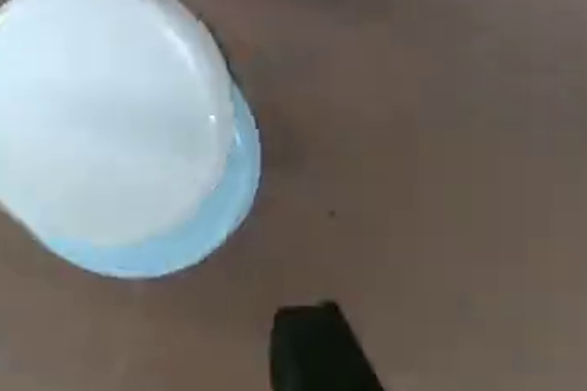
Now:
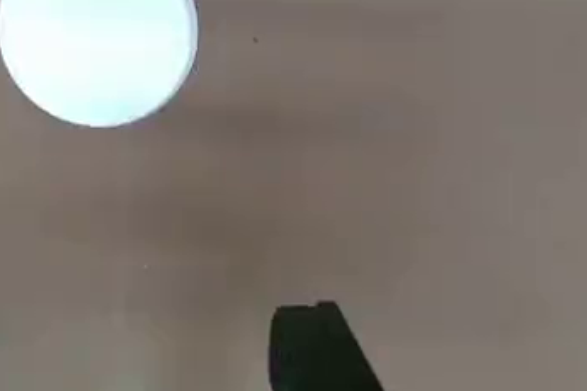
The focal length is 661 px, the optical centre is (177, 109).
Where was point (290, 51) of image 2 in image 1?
[373, 233]
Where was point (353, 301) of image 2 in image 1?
out of view
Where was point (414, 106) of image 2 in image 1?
[524, 333]
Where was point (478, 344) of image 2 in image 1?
out of view
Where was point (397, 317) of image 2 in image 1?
out of view
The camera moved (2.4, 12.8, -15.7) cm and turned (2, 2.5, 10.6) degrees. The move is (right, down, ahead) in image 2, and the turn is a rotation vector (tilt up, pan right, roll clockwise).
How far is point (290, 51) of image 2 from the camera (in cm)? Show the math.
Match in image 1: (373, 233)
Lens distortion: small
Without the rotation = (373, 233) rotated by (-2, -2.5, -10.6) degrees = (365, 220)
Disparity in y = 220 - 51 = 169 px
Pixels from centre = 220 - 109 = 111 px
Depth = (focal length * move down - pixels from centre * move ahead) / disparity = (661 * 12.8 - 111 * (-15.7)) / 169 = (8460.8 - (-1742.7)) / 169 = 10203.5 / 169 = 60.4 cm
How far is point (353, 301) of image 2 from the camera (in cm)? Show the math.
Match in image 1: out of view, so can't triangulate
Estimated depth ≈ 68.0 cm
